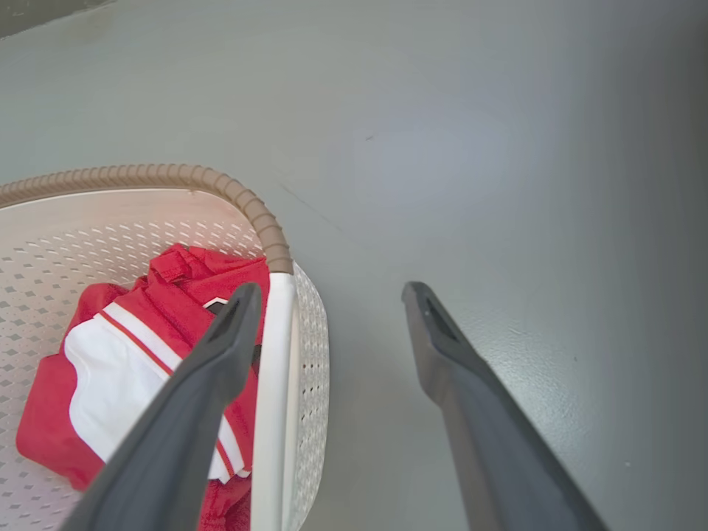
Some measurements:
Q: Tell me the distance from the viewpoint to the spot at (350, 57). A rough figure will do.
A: Around 36 centimeters
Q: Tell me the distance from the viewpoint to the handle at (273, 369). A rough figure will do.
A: Around 14 centimeters
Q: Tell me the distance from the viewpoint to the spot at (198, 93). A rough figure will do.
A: Around 39 centimeters
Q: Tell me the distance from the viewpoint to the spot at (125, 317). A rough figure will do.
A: Around 25 centimeters
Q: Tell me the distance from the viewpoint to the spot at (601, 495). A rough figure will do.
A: Around 23 centimeters
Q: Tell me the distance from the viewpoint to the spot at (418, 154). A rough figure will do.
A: Around 32 centimeters
